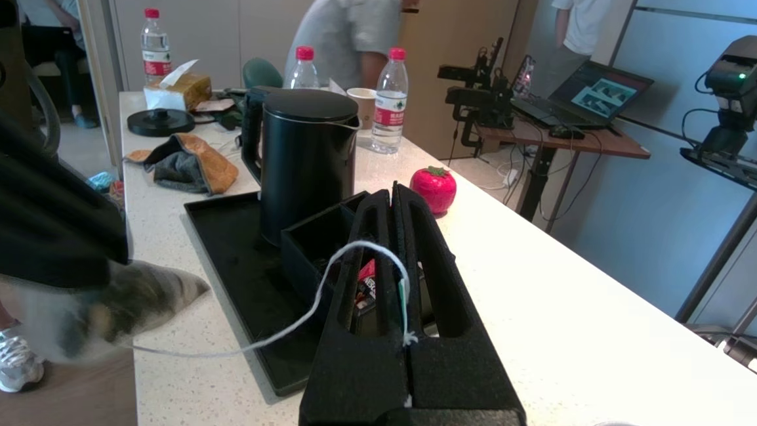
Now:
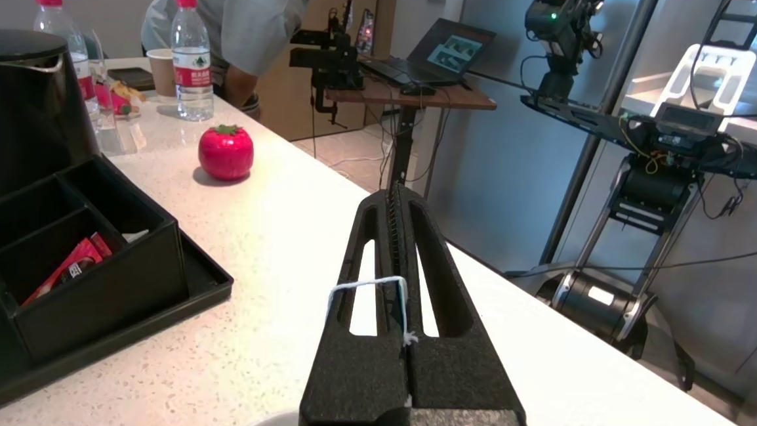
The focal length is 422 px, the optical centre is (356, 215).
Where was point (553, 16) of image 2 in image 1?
[742, 76]
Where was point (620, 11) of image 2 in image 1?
out of view
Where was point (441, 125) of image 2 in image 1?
[573, 165]
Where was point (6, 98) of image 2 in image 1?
[322, 146]
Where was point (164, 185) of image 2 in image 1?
hidden
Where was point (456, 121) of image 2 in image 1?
[594, 163]
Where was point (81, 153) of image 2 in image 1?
[347, 185]
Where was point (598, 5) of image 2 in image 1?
out of view
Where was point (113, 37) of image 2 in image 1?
[274, 61]
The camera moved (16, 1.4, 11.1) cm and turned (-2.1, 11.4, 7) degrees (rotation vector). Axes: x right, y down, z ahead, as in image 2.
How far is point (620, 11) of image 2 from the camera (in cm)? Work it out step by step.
Same point in image 1: out of view, so can't triangulate
Depth by eye ≈ 116.9 cm
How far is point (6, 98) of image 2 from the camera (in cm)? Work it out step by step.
Same point in image 1: (322, 146)
Lens distortion: small
Corrected for the turn = (322, 146) rotated by (2.1, -11.4, -7) degrees = (225, 137)
Parallax in x = 225 - 6 = 219 px
Pixels from centre = 225 - 356 = -131 px
Depth = (focal length * move right - pixels from centre * move ahead) / parallax = (422 * 16 - (-131) * 11.1) / 219 = (6752 - (-1454.1)) / 219 = 8206.1 / 219 = 37.5 cm
